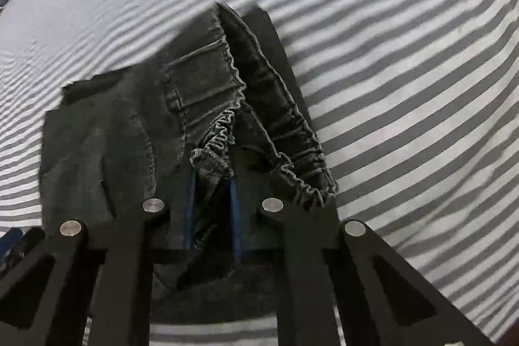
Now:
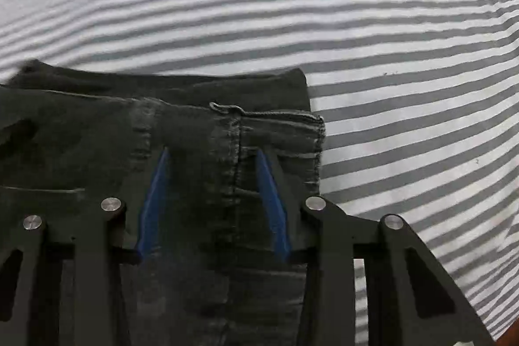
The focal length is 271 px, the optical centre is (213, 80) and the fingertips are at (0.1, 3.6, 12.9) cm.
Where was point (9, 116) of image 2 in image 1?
[61, 134]
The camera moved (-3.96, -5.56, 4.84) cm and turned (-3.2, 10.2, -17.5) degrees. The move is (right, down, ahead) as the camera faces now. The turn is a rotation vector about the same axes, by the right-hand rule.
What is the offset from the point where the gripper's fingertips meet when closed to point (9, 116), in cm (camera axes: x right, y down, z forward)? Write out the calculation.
In image 1: (61, 134)
Lens distortion: too large to triangulate
Depth ~ 17.5 cm
Right of the camera ~ -16.9 cm
Down from the camera ~ 3.0 cm
Offset = (right, down, depth) - fingertips = (-16.9, 3.0, 17.5) - (0.1, 3.6, 12.9) = (-17.0, -0.6, 4.6) cm
Would the fingertips close on that exact spot? no
